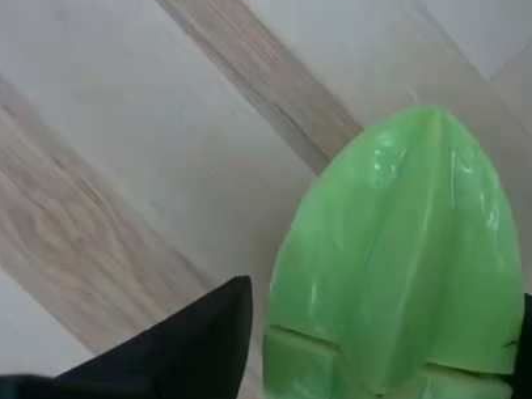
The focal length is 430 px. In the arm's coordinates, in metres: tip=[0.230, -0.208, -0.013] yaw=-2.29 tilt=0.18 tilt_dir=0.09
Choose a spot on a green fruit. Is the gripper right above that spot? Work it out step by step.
Green fruit: pixel (397, 270)
Spot straight below the gripper: (355, 292)
Gap right in the image ≈ 0.009 m
Gap up in the image ≈ 0.017 m
Image right, in the arm's axes = (cos(yaw), sin(yaw)) = (cos(-2.29), sin(-2.29)) = (-0.659, -0.752)
Image up, in the arm's axes = (-sin(yaw), cos(yaw)) = (0.752, -0.659)
Move = gap right × image right + gap up × image up = 0.009 × (-0.659, -0.752) + 0.017 × (0.752, -0.659) = (0.007, -0.018) m
Goal = tip + move = (0.230, -0.208) + (0.007, -0.018) = (0.237, -0.226) m
Length of the move = √(0.007² + (-0.018)²) = 0.019 m
Lined up (within 0.02 m)? 0.019 < 0.02, so yes
